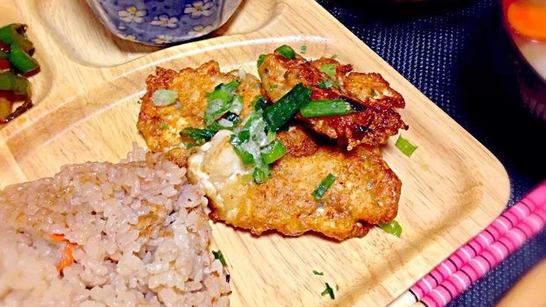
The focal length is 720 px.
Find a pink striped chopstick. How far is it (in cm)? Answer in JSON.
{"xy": [487, 237], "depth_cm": 27.0}
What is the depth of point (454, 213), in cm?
30.1
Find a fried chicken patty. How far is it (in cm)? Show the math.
Pixel: (296, 187)
Endpoints: (189, 178), (399, 195)
Span in pixels = √((399 − 189)² + (195 − 178)²) = 211 px
Physical span ≈ 8.6 cm
Distance = focal length × physical span / span in pixels = 720 × 8.6 / 211 = 29.3 cm
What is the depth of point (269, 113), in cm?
30.3
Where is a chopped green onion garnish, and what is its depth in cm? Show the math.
Pixel: (326, 108)
Endpoints: (301, 109), (351, 106)
Span in pixels = √((351 − 301)² + (109 − 106)²) = 50 px
Physical span ≈ 2.1 cm
Distance = focal length × physical span / span in pixels = 720 × 2.1 / 50 = 30.2 cm
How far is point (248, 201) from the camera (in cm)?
29.5
